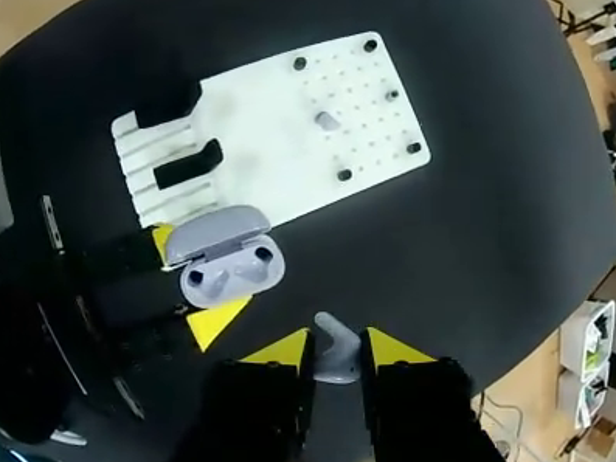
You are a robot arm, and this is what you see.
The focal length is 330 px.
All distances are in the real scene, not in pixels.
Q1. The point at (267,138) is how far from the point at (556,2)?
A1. roughly 201.0 centimetres

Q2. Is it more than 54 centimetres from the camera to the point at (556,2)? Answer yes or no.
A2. yes

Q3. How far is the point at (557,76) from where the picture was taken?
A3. roughly 35.7 centimetres

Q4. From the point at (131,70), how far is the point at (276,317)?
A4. roughly 29.5 centimetres

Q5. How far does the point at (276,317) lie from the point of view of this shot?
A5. roughly 31.9 centimetres

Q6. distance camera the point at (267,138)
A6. roughly 29.8 centimetres

